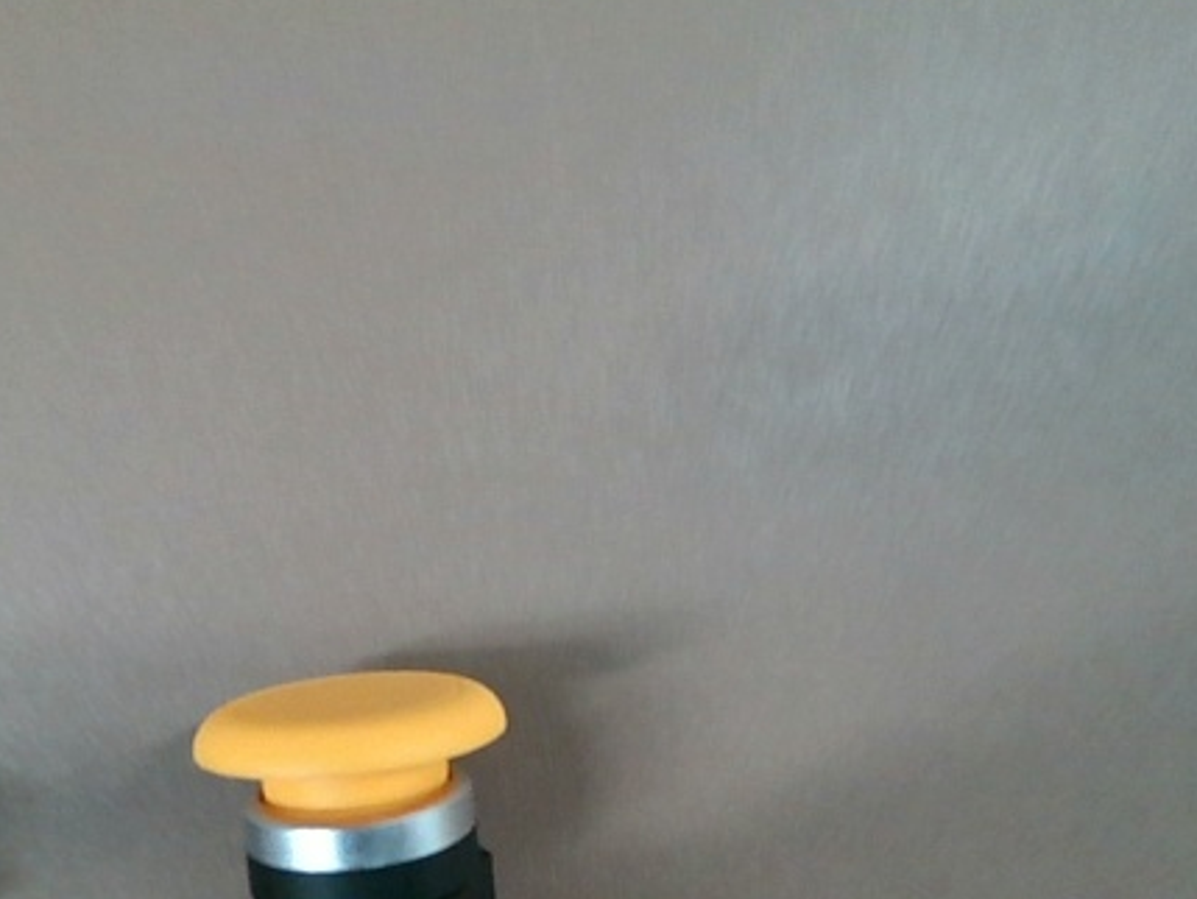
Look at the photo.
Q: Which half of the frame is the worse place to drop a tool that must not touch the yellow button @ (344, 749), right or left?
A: left
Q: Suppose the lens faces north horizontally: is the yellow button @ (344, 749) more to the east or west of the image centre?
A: west
